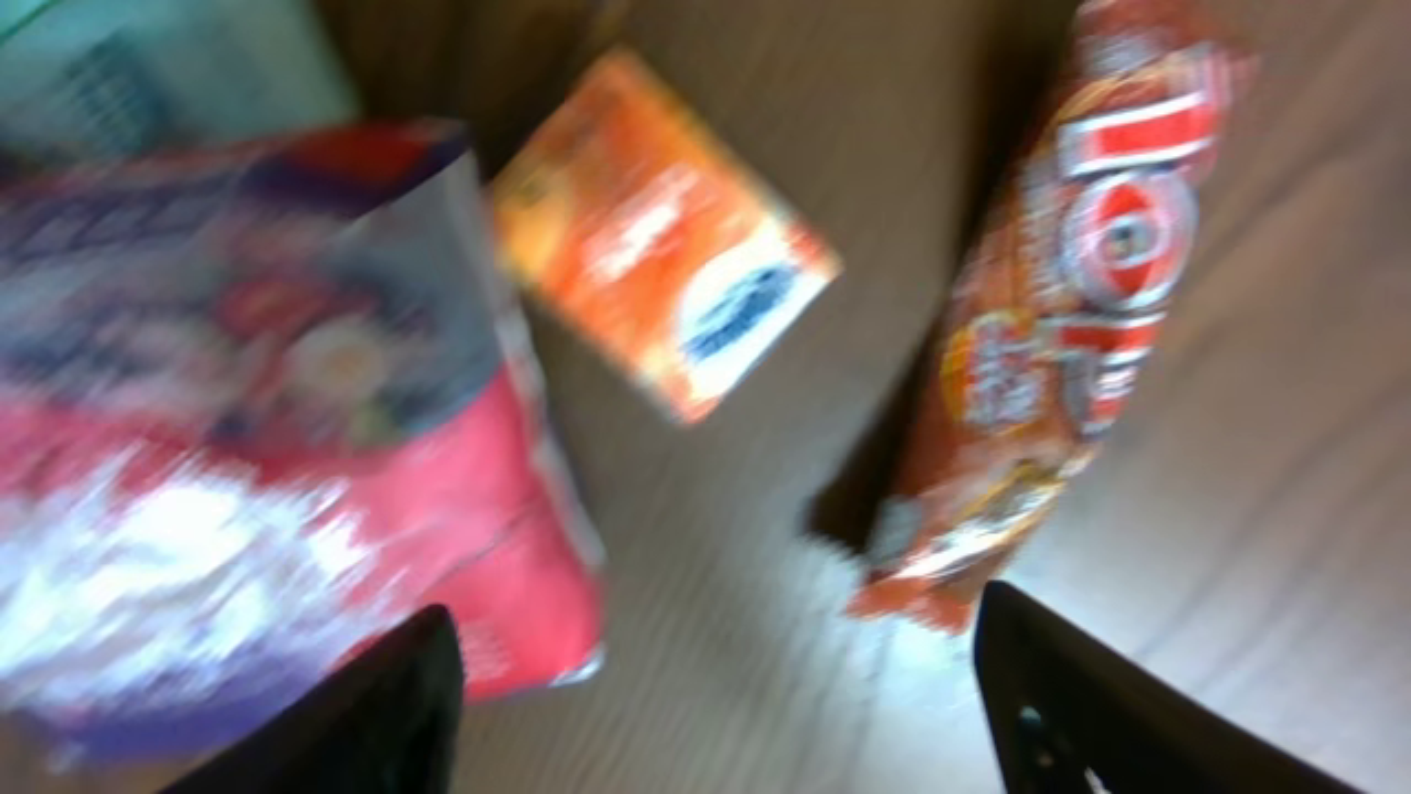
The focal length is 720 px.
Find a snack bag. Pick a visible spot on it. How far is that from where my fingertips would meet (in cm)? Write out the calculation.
Where the fingertips would meet: pixel (697, 657), depth ~ 9.5 cm
Snack bag: pixel (658, 250), depth ~ 16.5 cm
Forward = object depth - fingertip depth = 16.5 - 9.5 = 7.0 cm
Right of the fingertips ~ -0.9 cm
Down from the fingertips ~ -6.8 cm
Distance = sqrt(forward**2 + right**2 + down**2) = sqrt(7.0**2 + (-0.9)**2 + (-6.8)**2) = 9.8 cm
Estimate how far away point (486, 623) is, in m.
0.146
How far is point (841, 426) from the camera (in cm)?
20.8
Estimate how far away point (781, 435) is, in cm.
20.8
